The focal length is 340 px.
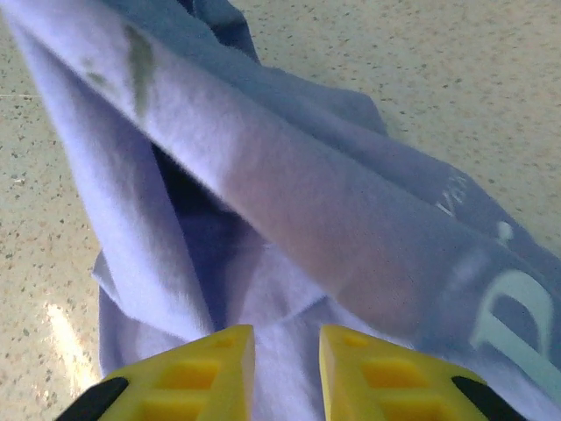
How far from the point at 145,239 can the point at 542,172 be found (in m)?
0.248

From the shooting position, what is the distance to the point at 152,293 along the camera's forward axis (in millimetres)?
132

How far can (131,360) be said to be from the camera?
17.6 cm

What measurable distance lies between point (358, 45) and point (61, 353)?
27.9cm

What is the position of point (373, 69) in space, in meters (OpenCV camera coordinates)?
(0.067, -0.105, 0.249)

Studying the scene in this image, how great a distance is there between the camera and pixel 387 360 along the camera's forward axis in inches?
2.79

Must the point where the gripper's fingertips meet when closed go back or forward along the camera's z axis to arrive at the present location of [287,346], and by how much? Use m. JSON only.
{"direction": "forward", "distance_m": 0.071}

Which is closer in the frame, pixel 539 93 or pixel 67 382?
pixel 67 382

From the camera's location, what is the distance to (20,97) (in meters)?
0.236

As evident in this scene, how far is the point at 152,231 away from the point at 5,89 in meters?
0.219

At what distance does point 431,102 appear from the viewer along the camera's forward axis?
0.242m

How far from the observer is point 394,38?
0.849ft

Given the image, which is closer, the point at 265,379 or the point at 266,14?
the point at 265,379

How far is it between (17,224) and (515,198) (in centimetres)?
31.5

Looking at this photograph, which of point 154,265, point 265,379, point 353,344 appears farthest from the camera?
point 265,379

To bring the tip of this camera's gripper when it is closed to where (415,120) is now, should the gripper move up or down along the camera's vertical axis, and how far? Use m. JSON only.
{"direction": "up", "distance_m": 0.099}

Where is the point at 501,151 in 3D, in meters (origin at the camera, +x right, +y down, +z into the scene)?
(0.149, -0.043, 0.230)

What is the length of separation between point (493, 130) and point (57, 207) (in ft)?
0.959

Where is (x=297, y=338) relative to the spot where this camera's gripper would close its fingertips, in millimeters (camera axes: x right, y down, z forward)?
(6, 26, 72)

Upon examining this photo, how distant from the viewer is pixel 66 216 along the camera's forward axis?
21.0 cm

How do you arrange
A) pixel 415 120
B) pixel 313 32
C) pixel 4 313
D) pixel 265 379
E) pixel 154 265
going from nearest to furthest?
pixel 154 265 → pixel 265 379 → pixel 4 313 → pixel 415 120 → pixel 313 32

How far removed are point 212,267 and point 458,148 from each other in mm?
179

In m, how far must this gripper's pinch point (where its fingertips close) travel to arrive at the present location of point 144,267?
0.059

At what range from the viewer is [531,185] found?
8.78 inches

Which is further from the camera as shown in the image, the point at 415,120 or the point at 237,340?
the point at 415,120

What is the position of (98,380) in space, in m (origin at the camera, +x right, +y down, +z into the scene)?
(-0.099, 0.089, 0.183)

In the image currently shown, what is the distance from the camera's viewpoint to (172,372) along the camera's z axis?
7.1 centimetres
